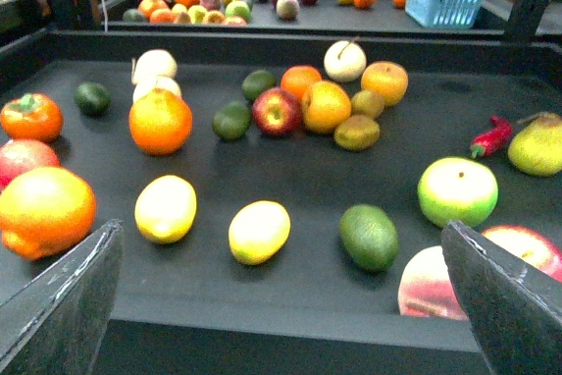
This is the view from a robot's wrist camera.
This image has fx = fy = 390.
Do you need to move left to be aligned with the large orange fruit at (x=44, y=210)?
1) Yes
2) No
1) Yes

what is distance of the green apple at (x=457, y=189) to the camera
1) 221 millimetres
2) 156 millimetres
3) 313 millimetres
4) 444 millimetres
4) 444 millimetres

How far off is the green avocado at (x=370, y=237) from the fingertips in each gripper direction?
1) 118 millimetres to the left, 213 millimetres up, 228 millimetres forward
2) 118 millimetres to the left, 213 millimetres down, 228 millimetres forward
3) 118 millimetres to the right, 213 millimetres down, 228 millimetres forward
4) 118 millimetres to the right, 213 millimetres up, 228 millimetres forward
3) 118 millimetres to the right, 213 millimetres down, 228 millimetres forward

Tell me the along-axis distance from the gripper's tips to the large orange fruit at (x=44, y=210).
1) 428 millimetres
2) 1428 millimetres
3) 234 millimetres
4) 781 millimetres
3) 234 millimetres

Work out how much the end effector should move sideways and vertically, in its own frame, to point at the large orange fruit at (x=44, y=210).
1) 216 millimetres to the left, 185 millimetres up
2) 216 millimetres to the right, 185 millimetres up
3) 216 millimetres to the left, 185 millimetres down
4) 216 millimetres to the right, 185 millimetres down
3) 216 millimetres to the left, 185 millimetres down

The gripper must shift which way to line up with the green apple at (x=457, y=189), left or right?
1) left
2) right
2) right

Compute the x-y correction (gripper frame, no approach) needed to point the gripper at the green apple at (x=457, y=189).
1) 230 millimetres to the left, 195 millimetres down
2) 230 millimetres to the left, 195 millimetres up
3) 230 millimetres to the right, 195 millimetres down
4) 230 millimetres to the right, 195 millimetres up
3) 230 millimetres to the right, 195 millimetres down

